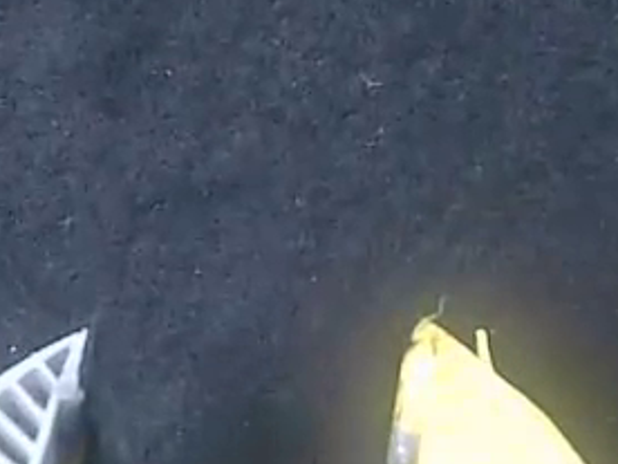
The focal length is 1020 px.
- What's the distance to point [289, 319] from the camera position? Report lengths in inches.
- Somewhere near 7.0 inches.
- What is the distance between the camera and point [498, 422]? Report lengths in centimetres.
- I'd say 11.7 centimetres.
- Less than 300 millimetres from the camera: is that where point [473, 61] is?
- Yes
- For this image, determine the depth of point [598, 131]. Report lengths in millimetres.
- 198 millimetres, roughly.
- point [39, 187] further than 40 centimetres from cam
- No
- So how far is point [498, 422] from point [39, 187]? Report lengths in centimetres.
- The distance is about 9.2 centimetres.
